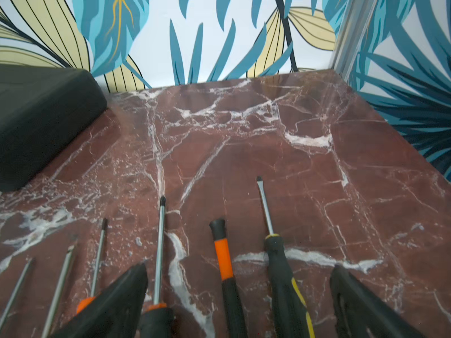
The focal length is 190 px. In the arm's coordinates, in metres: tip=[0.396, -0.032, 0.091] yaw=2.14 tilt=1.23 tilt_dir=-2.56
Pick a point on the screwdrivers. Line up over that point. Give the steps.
Screwdrivers: at (274, 257)
Where the gripper would land: (239, 304)
Error right in the image ≈ 0.029 m
Error up in the image ≈ 0.029 m
Image right, in the arm's axes = (cos(yaw), sin(yaw)) = (cos(2.14), sin(2.14)) = (-0.539, 0.842)
Image up, in the arm's axes = (-sin(yaw), cos(yaw)) = (-0.842, -0.539)
Move = error right × image right + error up × image up = 0.029 × (-0.539, 0.842) + 0.029 × (-0.842, -0.539) = (-0.040, 0.009) m
New position = tip + move = (0.396, -0.032) + (-0.040, 0.009) = (0.356, -0.023) m
Length of the move = √((-0.040)² + 0.009²) = 0.041 m
Lined up before the move (within 0.02 m)? 0.041 ≥ 0.02, so no
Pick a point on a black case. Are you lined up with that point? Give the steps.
Black case: at (24, 126)
Where the gripper would land: (239, 304)
Error right in the image ≈ -0.254 m
Error up in the image ≈ 0.158 m
Image right, in the arm's axes = (cos(yaw), sin(yaw)) = (cos(2.14), sin(2.14)) = (-0.539, 0.842)
Image up, in the arm's axes = (-sin(yaw), cos(yaw)) = (-0.842, -0.539)
Move = error right × image right + error up × image up = -0.254 × (-0.539, 0.842) + 0.158 × (-0.842, -0.539) = (0.004, -0.299) m
New position = tip + move = (0.396, -0.032) + (0.004, -0.299) = (0.400, -0.331) m
Length of the move = √(0.004² + (-0.299)²) = 0.299 m
Lined up (within 0.02 m)? 0.299 ≥ 0.02, so no
